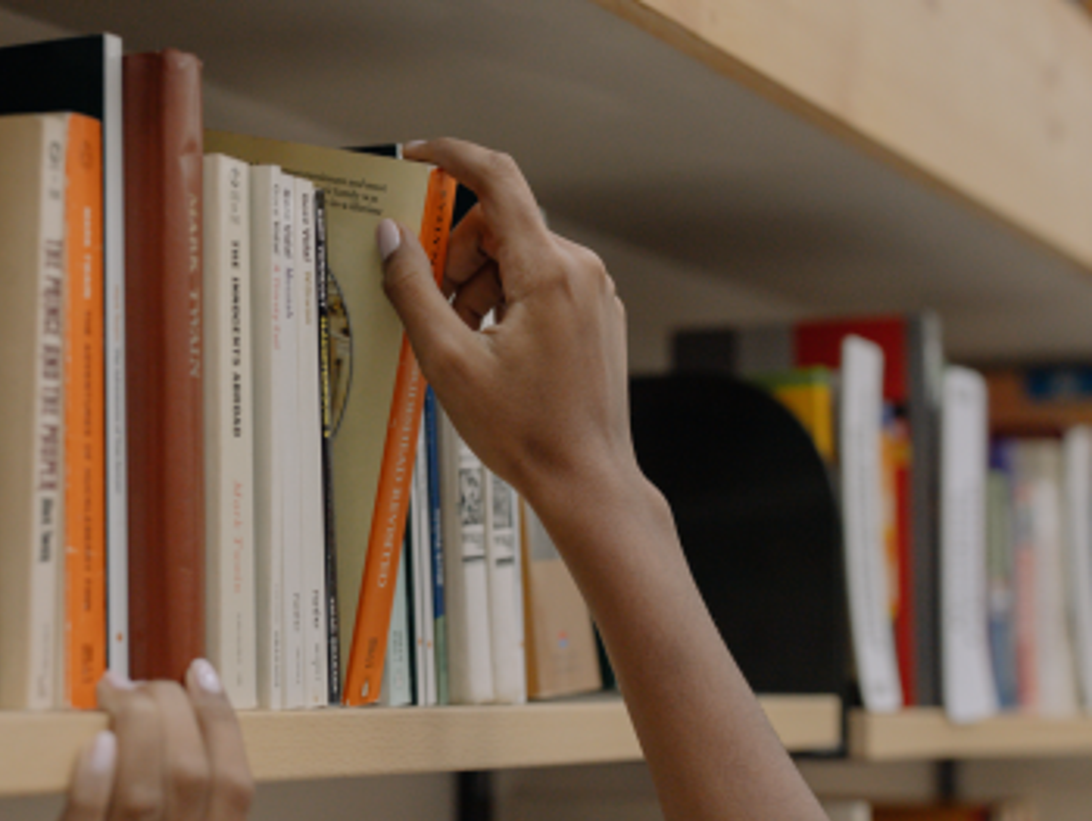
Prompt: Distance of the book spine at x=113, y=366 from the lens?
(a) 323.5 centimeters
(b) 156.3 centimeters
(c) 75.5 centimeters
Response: (c)

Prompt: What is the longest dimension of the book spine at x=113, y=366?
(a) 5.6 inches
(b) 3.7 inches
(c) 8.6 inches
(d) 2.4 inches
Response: (c)

